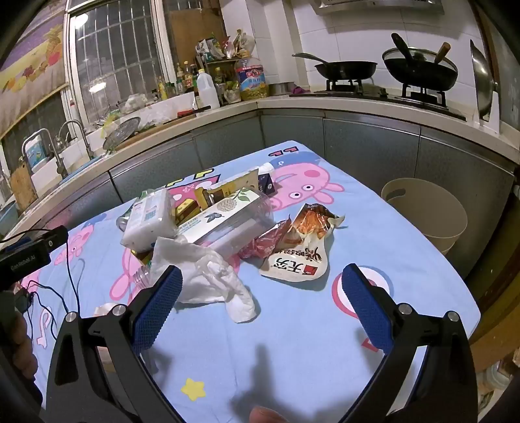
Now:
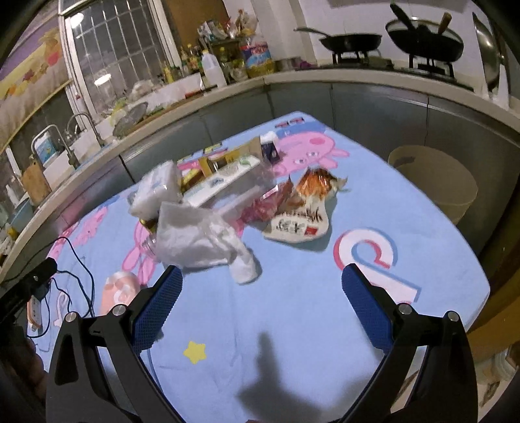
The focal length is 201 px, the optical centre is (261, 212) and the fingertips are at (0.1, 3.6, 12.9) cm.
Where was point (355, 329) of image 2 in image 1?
[354, 358]
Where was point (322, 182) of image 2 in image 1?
[320, 220]
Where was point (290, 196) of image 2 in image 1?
[287, 232]
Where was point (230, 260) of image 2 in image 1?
[227, 298]
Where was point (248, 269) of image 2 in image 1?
[246, 309]
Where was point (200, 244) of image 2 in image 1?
[196, 282]
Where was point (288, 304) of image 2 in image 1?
[288, 343]
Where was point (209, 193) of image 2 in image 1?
[207, 228]
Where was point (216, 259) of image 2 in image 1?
[212, 296]
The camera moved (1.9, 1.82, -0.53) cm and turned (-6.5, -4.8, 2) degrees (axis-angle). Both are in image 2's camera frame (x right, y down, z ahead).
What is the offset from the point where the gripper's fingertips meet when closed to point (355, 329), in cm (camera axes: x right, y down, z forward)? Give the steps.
In image 1: (354, 358)
Lens distortion: too large to triangulate
Depth by eye ~ 14.5 cm
Right of the camera ~ 8.5 cm
Down from the camera ~ 10.6 cm
Offset = (right, down, depth) - fingertips = (8.5, 10.6, 14.5) - (0.1, 3.6, 12.9) = (8.4, 7.0, 1.6) cm
If I closed now, would that point be between the fingertips? no
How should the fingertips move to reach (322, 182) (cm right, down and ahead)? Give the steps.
In image 1: (320, 220)
Lens distortion: small
Corrected for the turn = (320, 220) rotated by (6.5, 4.8, -2) degrees = (339, 195)
Disparity in x = 339 - 322 = 17 px
Pixels from centre = 339 - 261 = 78 px
Depth = (focal length * move right - pixels from centre * move ahead) / disparity = (201 * 1.9 - 78 * (-0.53)) / 17 = (381.9 - (-41.34)) / 17 = 423.24 / 17 = 24.9 cm
Right of the camera ~ 7.9 cm
Down from the camera ~ -3.9 cm
Offset = (right, down, depth) - fingertips = (7.9, -3.9, 24.9) - (0.1, 3.6, 12.9) = (7.8, -7.5, 12.0) cm
If I closed now, would that point be between the fingertips? no
